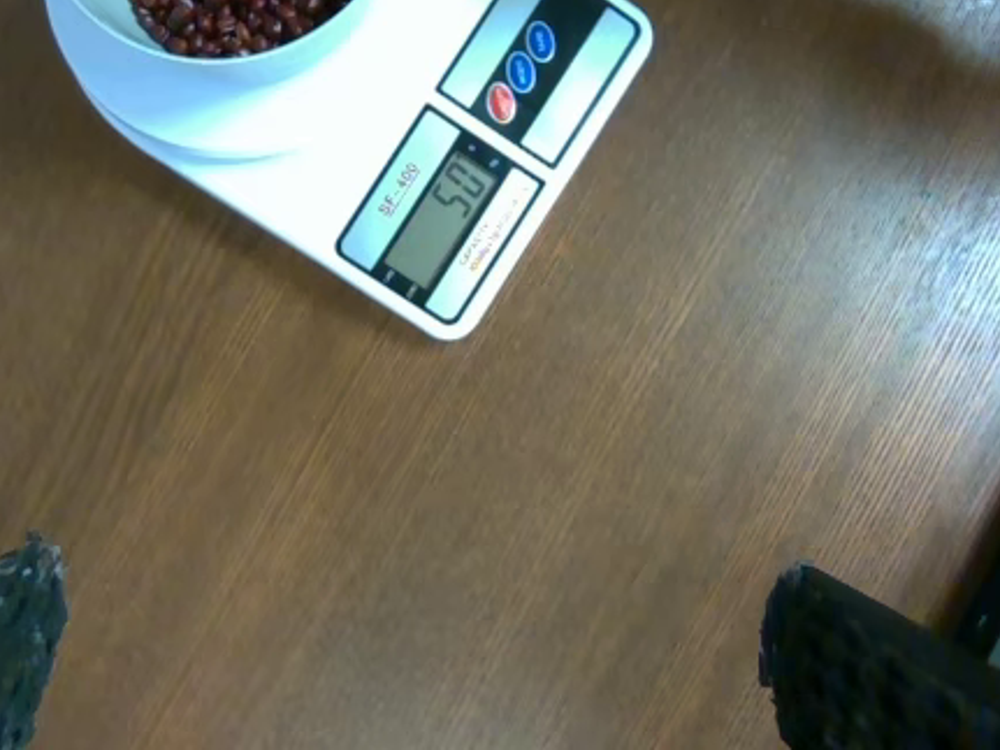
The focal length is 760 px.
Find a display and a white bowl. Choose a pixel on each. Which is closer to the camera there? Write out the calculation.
Display: at (453, 203), depth ≈ 29.3 cm
White bowl: at (251, 68), depth ≈ 24.4 cm
Depths: 24.4 < 29.3
Answer: white bowl
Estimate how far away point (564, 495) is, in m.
0.303
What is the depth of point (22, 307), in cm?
31.4
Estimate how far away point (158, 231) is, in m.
0.314
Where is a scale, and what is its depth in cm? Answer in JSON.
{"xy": [402, 156], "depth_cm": 29.1}
